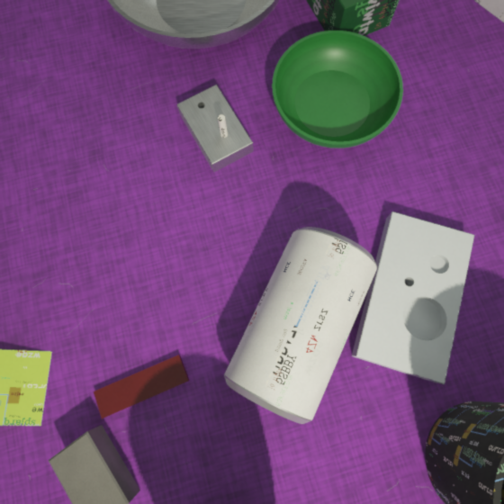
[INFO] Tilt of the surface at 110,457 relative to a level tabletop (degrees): 90
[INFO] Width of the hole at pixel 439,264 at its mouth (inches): 0.6
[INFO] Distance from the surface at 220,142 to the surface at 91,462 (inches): 10.1
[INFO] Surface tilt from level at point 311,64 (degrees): 37
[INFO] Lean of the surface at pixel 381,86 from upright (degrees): 48
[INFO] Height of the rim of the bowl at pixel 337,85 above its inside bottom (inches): 1.0
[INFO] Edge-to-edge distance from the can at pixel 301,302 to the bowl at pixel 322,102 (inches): 3.0
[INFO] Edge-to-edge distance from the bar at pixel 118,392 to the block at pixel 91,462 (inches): 0.2
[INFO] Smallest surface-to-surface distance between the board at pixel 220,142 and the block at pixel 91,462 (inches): 8.6
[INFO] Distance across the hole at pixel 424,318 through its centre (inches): 1.3
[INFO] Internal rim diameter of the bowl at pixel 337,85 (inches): 4.0
